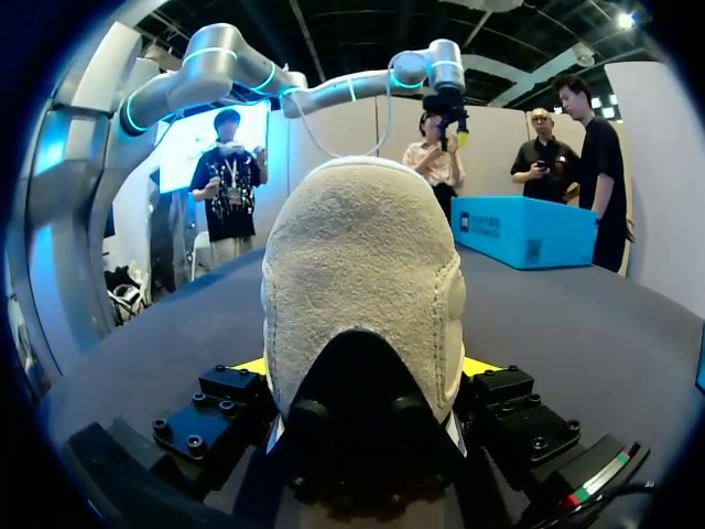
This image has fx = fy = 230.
depth of the point at (301,130)
Options: 250 cm | 175 cm
175 cm
How much distance separates the camera from the point at (206,250)?
Options: 72 cm | 153 cm | 34 cm
153 cm
For this image, determine the depth of the point at (507,186).
Options: 169 cm | 1227 cm | 634 cm | 327 cm
169 cm
